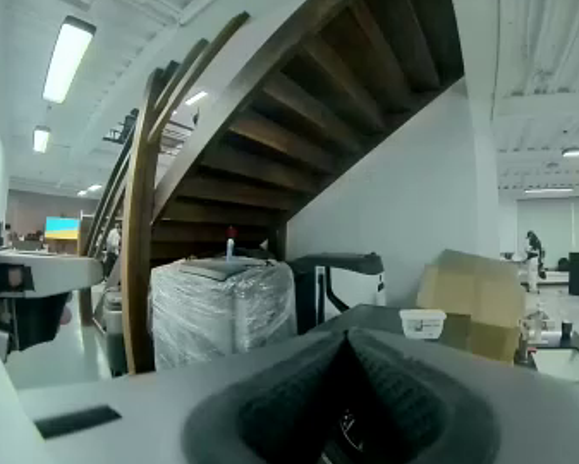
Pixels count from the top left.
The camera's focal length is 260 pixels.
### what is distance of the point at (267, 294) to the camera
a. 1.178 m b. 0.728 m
a

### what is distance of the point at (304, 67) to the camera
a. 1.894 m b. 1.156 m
b

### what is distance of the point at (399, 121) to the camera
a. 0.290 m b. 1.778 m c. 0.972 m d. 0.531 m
b

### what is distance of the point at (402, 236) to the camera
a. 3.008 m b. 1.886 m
b

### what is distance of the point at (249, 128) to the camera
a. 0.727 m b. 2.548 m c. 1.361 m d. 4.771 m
c

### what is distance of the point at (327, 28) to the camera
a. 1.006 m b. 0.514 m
a

